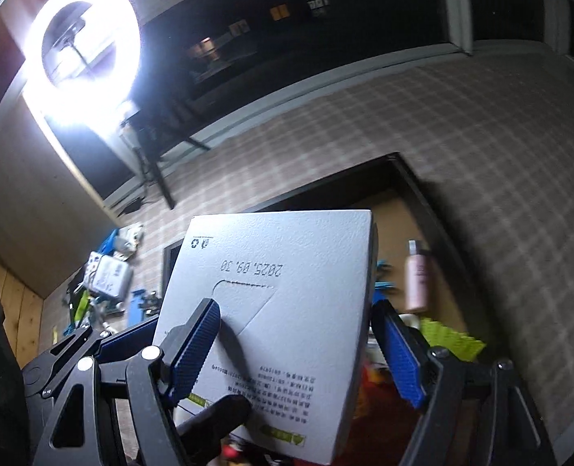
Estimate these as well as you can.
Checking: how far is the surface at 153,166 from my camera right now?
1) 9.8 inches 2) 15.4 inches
2
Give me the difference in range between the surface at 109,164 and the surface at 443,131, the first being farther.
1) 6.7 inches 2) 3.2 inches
1
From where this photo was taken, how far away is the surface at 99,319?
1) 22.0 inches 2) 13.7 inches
2
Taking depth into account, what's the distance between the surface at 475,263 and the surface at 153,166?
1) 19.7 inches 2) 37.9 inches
1
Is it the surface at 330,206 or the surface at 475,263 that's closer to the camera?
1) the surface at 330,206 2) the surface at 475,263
2
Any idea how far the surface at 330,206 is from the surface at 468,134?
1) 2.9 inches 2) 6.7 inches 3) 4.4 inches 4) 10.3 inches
4
